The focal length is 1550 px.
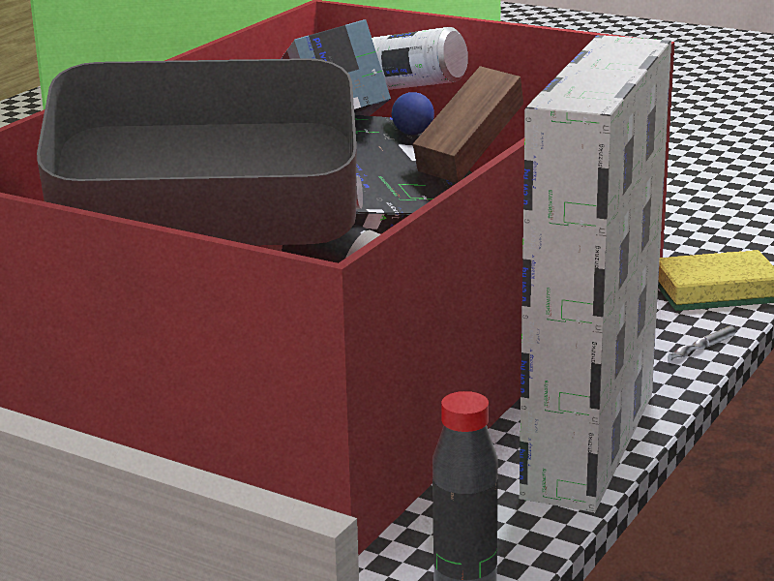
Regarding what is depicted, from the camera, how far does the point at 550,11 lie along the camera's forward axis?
245.5cm

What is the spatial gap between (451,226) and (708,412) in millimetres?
315

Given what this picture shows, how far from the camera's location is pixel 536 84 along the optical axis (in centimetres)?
153.3

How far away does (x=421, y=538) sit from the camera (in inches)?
43.06

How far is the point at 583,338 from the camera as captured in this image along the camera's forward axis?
3.498ft

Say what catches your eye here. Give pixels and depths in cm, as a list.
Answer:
- bin [205, 140]: 128.5 cm

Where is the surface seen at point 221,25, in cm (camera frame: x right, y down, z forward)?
(-18.5, -29.5, 172.8)

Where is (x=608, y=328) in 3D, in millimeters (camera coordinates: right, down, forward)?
(154, 27, 1076)

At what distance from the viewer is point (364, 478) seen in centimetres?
106.2

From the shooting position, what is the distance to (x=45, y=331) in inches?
44.93

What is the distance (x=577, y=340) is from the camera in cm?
106.9

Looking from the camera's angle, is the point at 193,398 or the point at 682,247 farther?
the point at 682,247

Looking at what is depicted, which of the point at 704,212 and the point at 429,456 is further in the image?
the point at 704,212

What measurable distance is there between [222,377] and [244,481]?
81mm

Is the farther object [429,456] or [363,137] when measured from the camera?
[363,137]

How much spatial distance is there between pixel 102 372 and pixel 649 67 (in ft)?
1.478

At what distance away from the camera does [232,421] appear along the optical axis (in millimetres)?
1079

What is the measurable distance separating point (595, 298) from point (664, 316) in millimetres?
385
